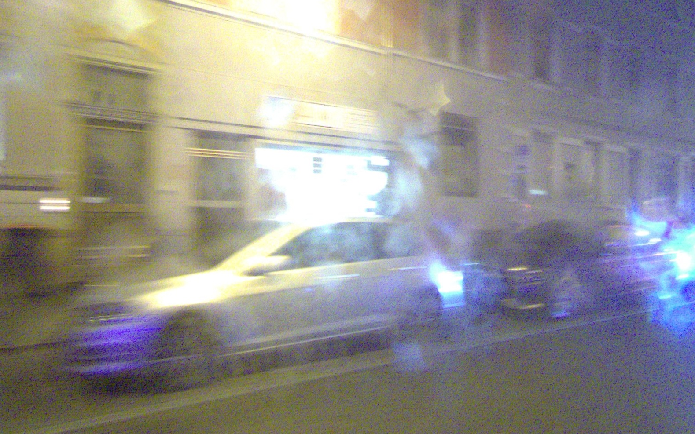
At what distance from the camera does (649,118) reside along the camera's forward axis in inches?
636

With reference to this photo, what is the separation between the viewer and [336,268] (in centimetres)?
450

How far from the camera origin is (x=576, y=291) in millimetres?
6362

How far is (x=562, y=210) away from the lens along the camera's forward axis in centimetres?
1360

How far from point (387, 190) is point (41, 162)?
275 inches

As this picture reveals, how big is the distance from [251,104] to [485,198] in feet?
22.0

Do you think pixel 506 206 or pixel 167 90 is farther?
pixel 506 206

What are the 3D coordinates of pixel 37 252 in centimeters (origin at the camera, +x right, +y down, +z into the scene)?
(-467, 50, 671)

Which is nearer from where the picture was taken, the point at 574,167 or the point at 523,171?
the point at 523,171

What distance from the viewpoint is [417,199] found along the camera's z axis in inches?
418

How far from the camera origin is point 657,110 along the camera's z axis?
16.4 meters

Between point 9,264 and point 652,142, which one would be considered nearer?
point 9,264

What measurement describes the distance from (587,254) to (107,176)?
8069 millimetres

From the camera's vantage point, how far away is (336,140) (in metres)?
9.63

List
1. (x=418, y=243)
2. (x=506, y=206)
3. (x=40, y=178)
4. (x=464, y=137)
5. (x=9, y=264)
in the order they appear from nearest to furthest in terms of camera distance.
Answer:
(x=418, y=243), (x=9, y=264), (x=40, y=178), (x=506, y=206), (x=464, y=137)

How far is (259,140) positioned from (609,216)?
12.7 meters

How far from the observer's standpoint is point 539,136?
43.4 ft

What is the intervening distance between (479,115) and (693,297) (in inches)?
247

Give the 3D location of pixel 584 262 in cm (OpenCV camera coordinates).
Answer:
(356, 66, 641)

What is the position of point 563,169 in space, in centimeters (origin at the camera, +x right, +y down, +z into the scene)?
(694, -148, 1364)

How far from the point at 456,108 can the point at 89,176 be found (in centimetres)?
843

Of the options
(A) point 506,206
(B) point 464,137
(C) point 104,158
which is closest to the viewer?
(C) point 104,158

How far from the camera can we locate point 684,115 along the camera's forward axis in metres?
17.5
